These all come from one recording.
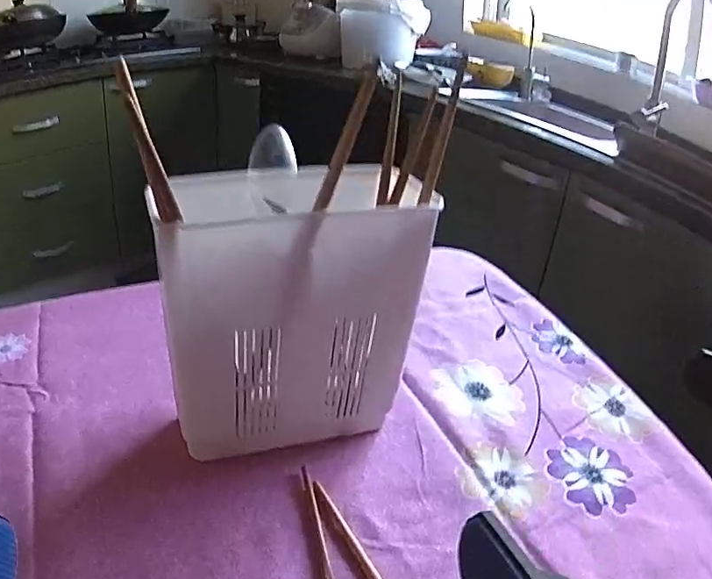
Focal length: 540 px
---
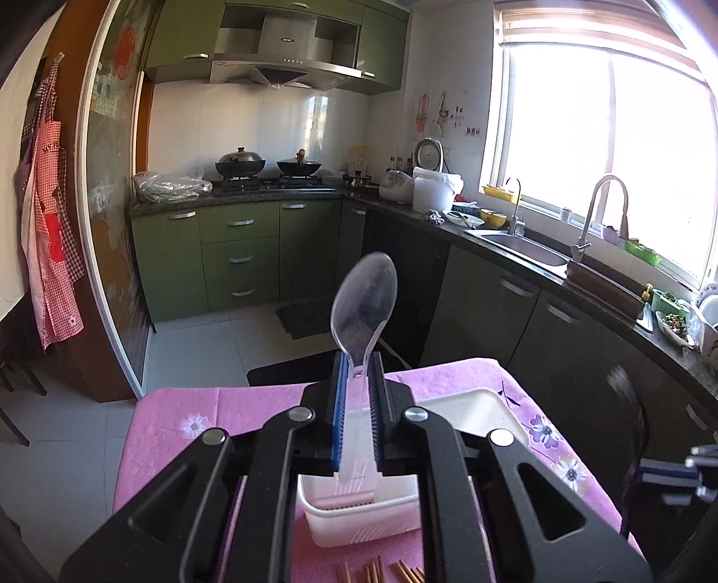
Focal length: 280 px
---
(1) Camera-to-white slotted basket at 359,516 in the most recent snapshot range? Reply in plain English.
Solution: The white slotted basket at 359,516 in the most recent snapshot sits about 104 millimeters away.
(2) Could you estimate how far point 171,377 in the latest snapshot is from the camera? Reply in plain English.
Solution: Roughly 1147 millimeters from the viewpoint.
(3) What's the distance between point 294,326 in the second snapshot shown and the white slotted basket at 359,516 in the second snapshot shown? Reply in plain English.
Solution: Estimated: 1625 millimeters.
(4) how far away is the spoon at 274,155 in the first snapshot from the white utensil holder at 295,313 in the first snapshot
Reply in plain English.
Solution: It comes to 89 millimeters.
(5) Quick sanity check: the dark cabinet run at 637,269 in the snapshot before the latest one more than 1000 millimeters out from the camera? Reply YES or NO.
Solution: NO
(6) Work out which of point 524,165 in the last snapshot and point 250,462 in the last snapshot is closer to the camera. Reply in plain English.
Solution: I'd say point 250,462 in the last snapshot.
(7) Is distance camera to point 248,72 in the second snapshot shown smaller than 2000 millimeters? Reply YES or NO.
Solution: YES
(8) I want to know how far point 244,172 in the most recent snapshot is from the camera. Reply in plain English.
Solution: Somewhere near 1462 millimeters.
